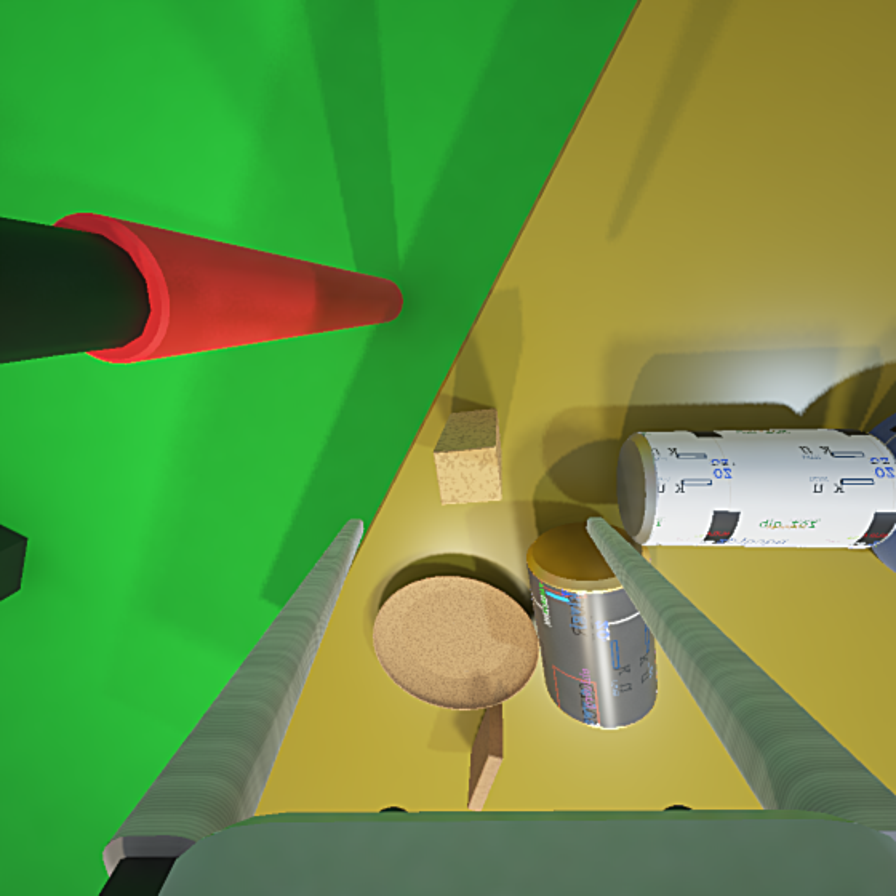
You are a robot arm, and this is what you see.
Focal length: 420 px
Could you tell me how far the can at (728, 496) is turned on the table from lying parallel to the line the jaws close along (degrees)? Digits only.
3

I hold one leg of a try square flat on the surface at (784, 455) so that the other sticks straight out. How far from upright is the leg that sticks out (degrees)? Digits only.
55

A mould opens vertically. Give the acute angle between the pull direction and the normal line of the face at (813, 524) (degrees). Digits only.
10

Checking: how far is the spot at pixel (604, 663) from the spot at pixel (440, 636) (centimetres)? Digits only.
14

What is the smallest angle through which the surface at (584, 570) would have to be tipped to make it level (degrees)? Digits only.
90

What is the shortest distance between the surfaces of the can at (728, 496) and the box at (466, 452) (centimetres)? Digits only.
8

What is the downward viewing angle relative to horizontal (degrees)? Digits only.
70

